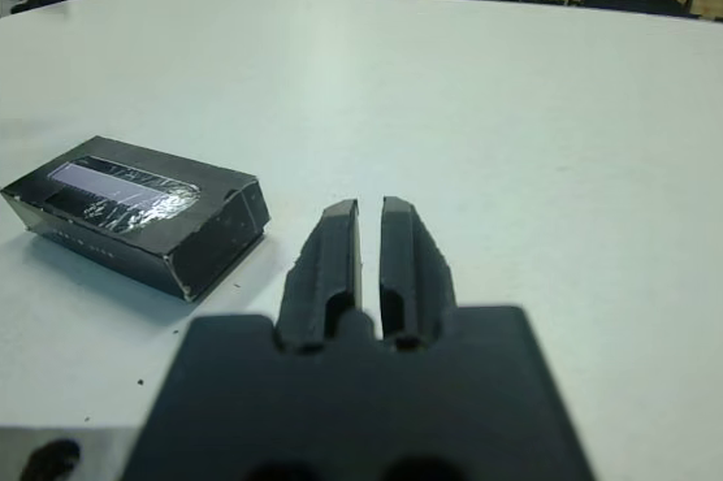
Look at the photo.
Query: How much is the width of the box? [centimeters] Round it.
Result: 6 cm
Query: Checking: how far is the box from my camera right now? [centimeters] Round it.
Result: 15 cm
